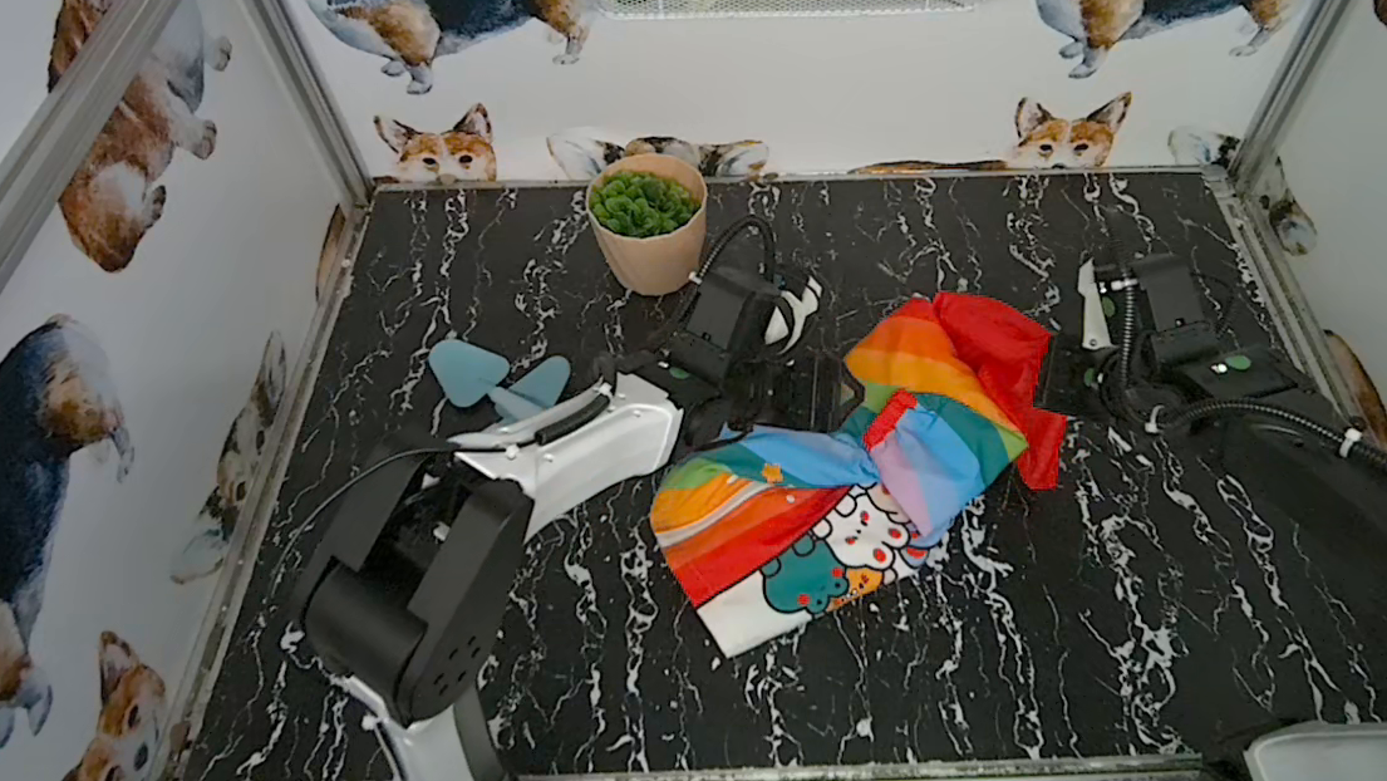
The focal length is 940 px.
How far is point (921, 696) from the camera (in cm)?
83.5
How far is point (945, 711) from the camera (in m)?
0.823
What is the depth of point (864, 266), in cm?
115.2
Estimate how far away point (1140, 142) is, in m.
1.263
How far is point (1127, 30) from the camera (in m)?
1.125
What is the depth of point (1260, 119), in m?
1.203
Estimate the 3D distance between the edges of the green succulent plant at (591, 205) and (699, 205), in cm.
12.3
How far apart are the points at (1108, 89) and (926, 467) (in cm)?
57.7
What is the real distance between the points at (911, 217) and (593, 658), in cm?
64.4
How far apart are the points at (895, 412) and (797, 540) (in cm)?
16.2
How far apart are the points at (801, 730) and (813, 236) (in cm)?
57.5
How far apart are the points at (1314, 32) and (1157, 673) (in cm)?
74.0
